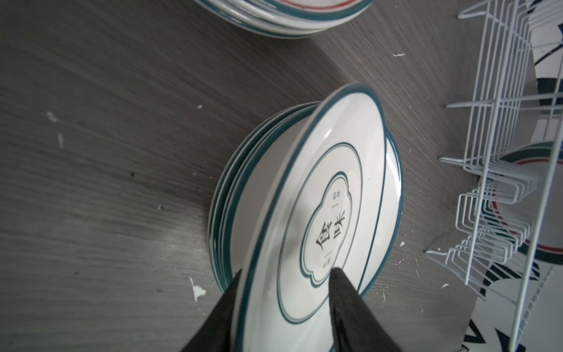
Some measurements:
Operator: The spot at pixel (x=136, y=104) is further than the spot at pixel (x=290, y=183) by how much?
Robot: 32 mm
Operator: The spot at pixel (x=446, y=122) is further than the top plate near (x=323, y=213) by how much?
Robot: 177 mm
Operator: The spot at pixel (x=146, y=225) is further than the spot at pixel (x=88, y=31) by how much?
Robot: 26 mm
Operator: Give an estimate of the distance between the spot at pixel (x=136, y=104) and the top plate near (x=323, y=213).
Robot: 125 mm
Operator: i need the depth for the spot at pixel (x=58, y=232)
Robot: 103 mm
Operator: Need depth of the spot at pixel (x=105, y=327) from the camera.
Robot: 120 mm
Operator: Checking: how far is the spot at pixel (x=88, y=31) from the spot at pixel (x=290, y=183)?
Robot: 123 mm
